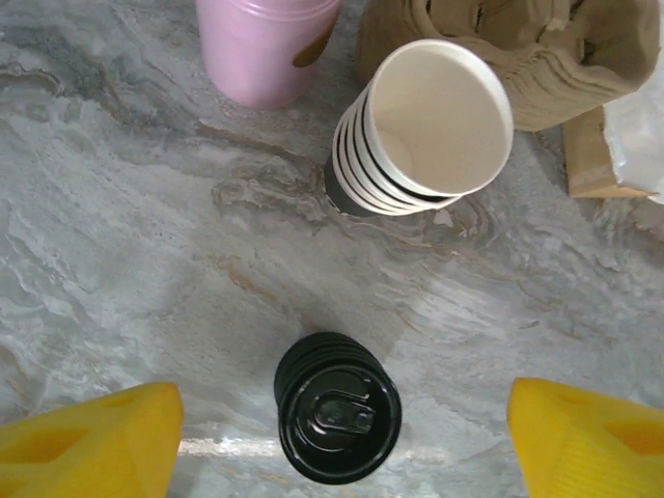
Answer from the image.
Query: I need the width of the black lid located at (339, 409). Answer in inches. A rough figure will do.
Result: ~3 in
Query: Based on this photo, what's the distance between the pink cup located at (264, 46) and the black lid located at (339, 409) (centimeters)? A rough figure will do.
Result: ~27 cm
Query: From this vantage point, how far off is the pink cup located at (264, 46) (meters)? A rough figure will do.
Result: ~0.28 m
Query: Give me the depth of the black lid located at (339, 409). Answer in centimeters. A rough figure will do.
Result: ~31 cm
